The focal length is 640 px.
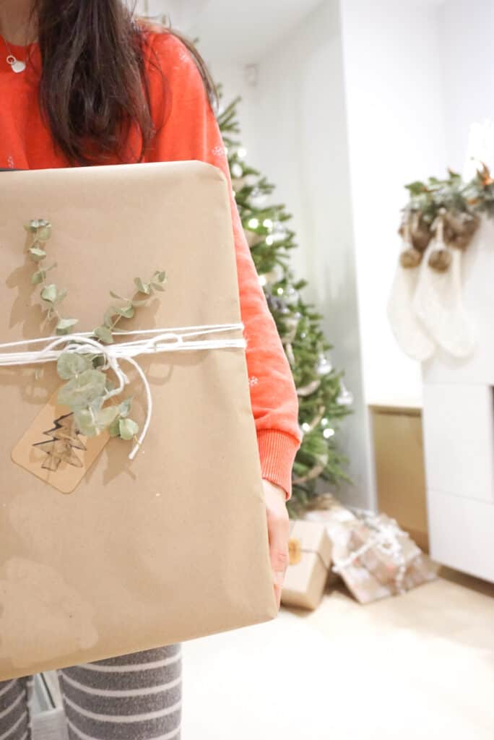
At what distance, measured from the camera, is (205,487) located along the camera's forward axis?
0.46m

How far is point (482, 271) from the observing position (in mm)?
1949

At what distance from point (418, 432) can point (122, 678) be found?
2074 mm

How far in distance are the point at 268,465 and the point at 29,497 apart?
0.20m

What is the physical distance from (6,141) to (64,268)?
0.25m

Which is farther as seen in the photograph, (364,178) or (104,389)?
(364,178)

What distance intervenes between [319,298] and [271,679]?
193cm

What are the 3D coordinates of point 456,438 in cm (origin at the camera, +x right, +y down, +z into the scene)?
(69, 22, 209)

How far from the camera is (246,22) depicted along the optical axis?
10.0 feet

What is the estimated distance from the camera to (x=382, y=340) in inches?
115

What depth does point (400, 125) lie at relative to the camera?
9.81 feet

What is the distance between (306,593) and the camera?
199 centimetres

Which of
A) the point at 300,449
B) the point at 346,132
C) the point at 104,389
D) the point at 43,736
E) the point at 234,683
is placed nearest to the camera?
the point at 104,389

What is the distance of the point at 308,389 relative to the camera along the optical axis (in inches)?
95.0

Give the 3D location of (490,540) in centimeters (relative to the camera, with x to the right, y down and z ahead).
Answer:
(75, 53, 197)

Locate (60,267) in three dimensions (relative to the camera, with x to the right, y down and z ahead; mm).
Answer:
(-135, -74, 460)

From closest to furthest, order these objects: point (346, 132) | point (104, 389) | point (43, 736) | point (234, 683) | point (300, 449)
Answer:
point (104, 389) → point (43, 736) → point (234, 683) → point (300, 449) → point (346, 132)

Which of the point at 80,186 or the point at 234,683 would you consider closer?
the point at 80,186

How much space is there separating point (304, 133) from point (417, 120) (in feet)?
1.79

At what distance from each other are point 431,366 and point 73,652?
1907mm

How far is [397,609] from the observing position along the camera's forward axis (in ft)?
6.66

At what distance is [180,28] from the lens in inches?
122

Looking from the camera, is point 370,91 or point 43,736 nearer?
point 43,736
